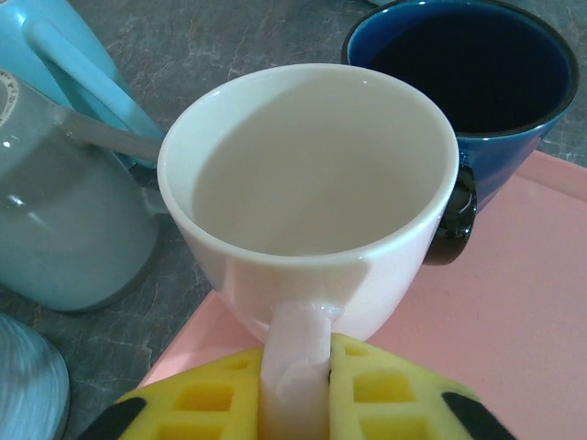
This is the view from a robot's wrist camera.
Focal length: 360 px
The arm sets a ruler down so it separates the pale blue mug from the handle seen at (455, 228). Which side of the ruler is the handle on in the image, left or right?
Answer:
right
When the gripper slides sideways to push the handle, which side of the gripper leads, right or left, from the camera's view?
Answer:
right
